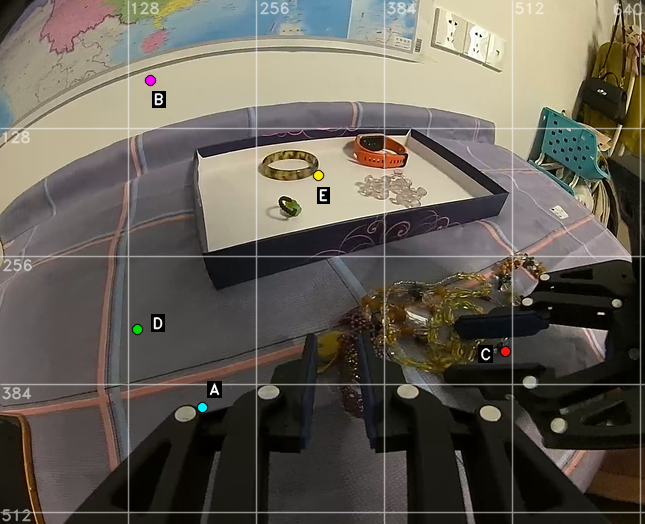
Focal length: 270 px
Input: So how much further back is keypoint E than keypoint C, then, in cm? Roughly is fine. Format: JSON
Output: {"result_cm": 14}
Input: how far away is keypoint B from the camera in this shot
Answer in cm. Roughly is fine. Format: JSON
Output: {"result_cm": 25}
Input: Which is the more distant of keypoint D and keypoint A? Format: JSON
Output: {"result": "keypoint D"}
